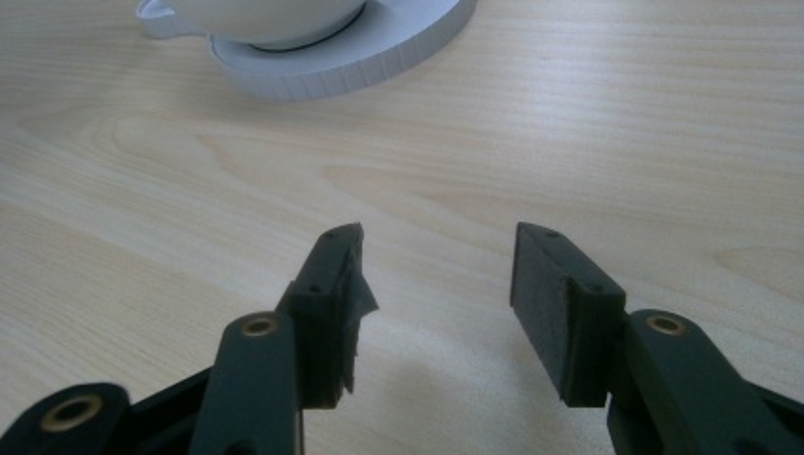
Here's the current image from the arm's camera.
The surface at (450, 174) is 0.0 centimetres above the tabletop.
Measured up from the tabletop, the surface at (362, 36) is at 1.5 centimetres.
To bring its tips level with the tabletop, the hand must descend 2.6 centimetres.
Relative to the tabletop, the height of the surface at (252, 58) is 1.6 centimetres.
